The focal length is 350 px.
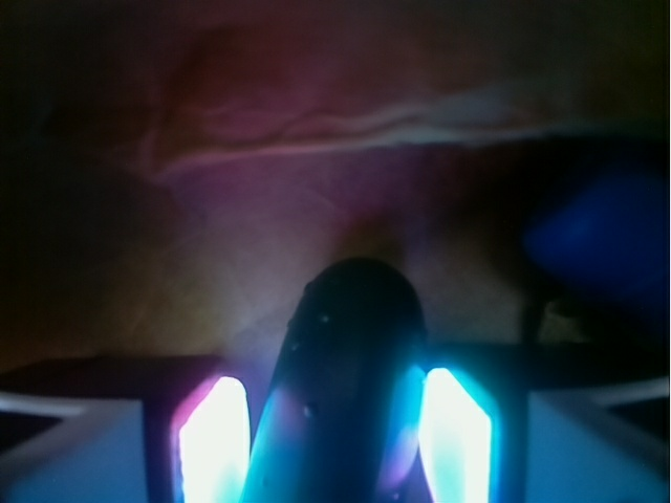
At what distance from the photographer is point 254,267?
0.080 meters

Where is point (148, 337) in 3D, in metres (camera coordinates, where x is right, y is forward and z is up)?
(-0.041, 0.082, -0.020)

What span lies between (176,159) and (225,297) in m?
0.034

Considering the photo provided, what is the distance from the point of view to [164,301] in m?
0.081

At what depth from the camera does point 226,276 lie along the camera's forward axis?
0.080 meters

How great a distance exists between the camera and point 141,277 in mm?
81

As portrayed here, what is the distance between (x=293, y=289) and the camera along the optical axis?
79mm

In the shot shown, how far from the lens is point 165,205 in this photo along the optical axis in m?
0.081

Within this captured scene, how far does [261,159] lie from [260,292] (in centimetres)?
3.0

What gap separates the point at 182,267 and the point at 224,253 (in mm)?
11

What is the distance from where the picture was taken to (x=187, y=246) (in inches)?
3.17

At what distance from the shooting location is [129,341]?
0.082 meters

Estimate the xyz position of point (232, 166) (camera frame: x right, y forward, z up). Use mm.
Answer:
(-20, 79, 21)

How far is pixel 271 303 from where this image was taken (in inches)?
3.15

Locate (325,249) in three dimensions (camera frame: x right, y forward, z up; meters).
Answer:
(0.002, 0.079, 0.002)

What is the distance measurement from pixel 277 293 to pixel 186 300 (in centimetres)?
2.2
